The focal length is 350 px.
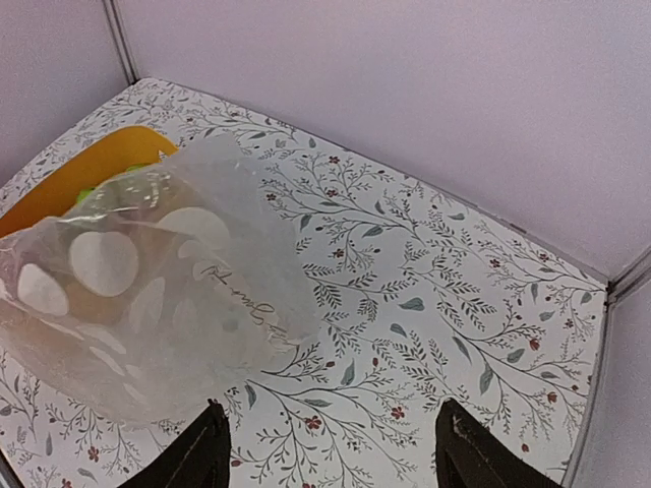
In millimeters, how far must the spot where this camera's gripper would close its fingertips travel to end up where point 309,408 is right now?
276

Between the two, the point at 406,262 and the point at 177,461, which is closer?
the point at 177,461

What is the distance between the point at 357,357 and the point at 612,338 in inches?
15.95

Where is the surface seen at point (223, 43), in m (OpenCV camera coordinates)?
(-0.194, -0.373, 0.558)

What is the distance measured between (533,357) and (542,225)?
213 mm

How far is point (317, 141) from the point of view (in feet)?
1.917

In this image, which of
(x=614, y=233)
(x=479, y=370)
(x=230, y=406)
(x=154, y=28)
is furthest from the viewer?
(x=154, y=28)

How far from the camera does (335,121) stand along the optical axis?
1.854ft

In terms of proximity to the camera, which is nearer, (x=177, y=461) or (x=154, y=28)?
(x=177, y=461)

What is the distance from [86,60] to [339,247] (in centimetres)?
78.4

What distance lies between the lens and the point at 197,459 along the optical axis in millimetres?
70

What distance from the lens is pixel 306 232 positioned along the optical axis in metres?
0.472

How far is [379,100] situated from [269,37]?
0.216m

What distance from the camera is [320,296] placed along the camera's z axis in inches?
16.39

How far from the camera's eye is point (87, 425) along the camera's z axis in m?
0.303

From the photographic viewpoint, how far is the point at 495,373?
1.176 ft

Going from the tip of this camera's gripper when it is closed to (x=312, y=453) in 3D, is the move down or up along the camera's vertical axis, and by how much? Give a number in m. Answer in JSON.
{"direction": "down", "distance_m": 0.165}

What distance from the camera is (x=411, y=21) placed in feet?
1.213

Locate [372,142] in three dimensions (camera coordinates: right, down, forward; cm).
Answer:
(7.6, -16.3, 55.3)

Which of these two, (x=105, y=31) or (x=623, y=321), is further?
(x=105, y=31)

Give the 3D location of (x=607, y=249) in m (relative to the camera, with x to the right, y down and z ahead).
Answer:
(0.438, 0.012, 0.418)

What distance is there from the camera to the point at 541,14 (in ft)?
0.901

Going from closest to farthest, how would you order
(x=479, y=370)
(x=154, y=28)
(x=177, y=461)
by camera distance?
(x=177, y=461), (x=479, y=370), (x=154, y=28)

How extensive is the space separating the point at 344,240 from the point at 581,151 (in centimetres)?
34.5

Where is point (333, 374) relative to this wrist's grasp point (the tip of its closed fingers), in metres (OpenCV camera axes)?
(0.005, 0.093, 0.268)

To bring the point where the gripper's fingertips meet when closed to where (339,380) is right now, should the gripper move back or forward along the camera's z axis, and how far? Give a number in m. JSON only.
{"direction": "forward", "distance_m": 0.264}

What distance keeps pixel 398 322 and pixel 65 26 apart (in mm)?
919
